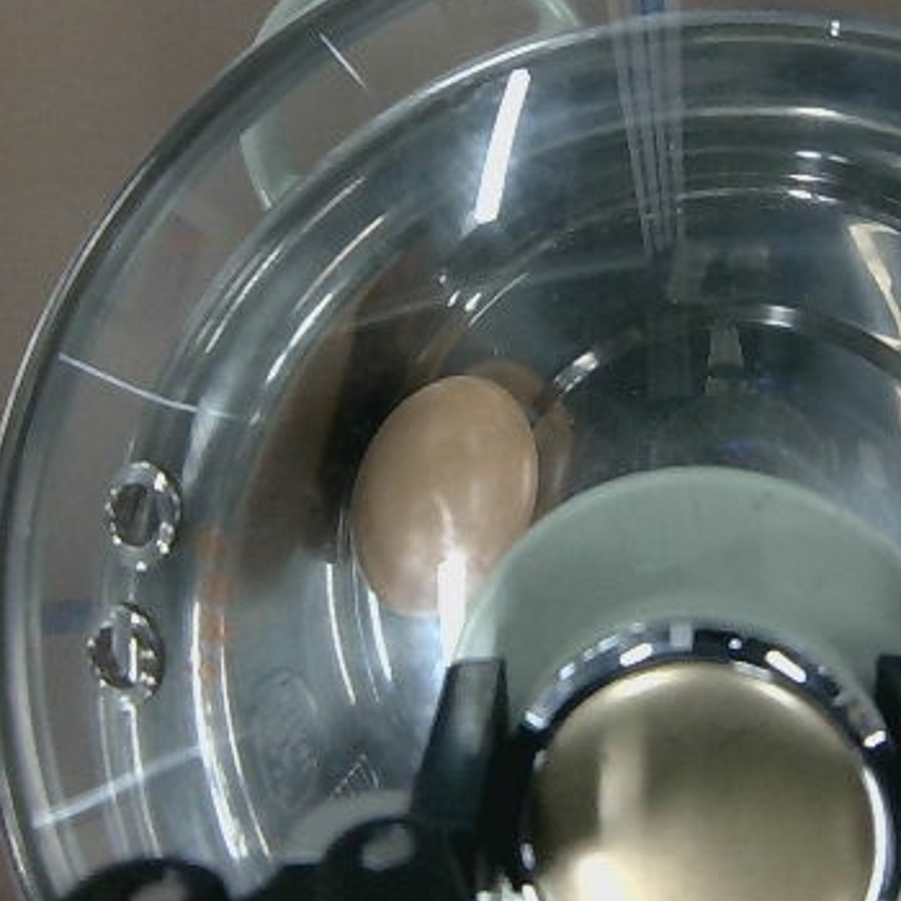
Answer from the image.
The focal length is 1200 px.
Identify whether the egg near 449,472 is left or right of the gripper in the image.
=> left
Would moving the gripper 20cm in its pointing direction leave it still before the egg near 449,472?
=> no
